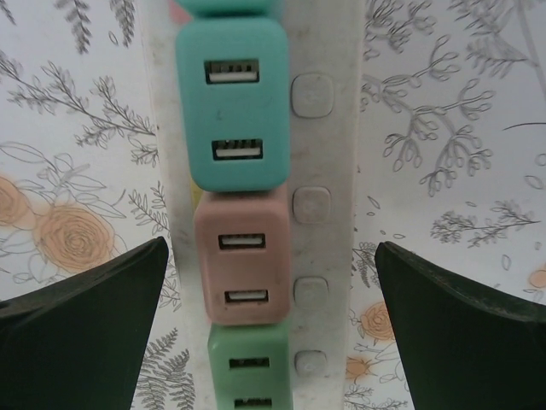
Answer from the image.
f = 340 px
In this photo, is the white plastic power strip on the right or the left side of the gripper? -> right
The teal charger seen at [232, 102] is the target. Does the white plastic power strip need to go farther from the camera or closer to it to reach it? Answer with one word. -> closer
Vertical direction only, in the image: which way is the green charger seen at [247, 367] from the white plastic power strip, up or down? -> down
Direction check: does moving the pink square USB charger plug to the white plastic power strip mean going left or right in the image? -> right
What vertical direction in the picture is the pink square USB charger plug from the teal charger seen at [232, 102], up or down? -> down
